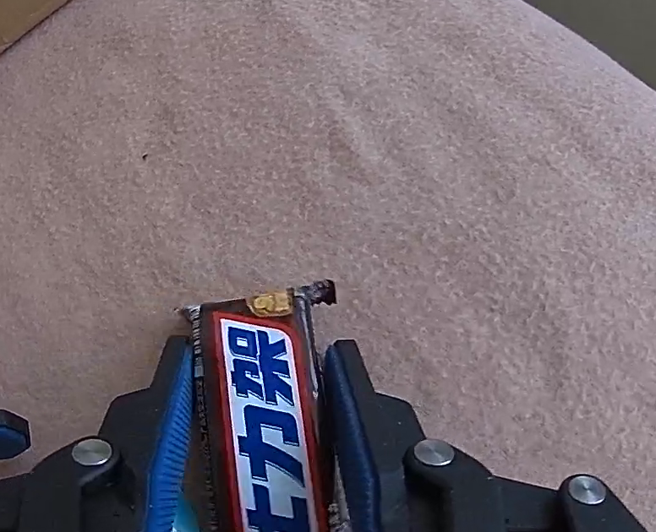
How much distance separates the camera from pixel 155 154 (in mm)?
153

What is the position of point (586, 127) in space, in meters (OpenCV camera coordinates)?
(0.084, -0.042, 0.148)

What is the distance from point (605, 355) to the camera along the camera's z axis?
12.3 cm

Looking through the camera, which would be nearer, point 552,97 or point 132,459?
point 132,459

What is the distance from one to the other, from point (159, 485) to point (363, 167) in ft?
0.337

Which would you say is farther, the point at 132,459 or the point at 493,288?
the point at 493,288

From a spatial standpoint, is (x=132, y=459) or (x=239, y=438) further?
(x=239, y=438)

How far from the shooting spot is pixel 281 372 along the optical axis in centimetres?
10.7

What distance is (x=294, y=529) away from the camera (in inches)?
3.68

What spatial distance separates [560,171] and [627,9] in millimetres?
492

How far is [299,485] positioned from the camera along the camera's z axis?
98 millimetres

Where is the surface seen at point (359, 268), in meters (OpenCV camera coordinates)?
(0.008, 0.001, 0.136)

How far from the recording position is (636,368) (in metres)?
0.121

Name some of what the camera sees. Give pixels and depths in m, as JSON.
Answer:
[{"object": "chocolate bar", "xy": [274, 433], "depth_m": 0.101}, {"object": "pink cloth-covered table", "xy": [464, 129], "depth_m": 0.150}]

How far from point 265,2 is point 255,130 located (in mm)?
60

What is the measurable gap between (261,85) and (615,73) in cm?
12.8

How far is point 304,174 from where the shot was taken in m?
0.147

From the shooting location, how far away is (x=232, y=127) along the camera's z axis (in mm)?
155
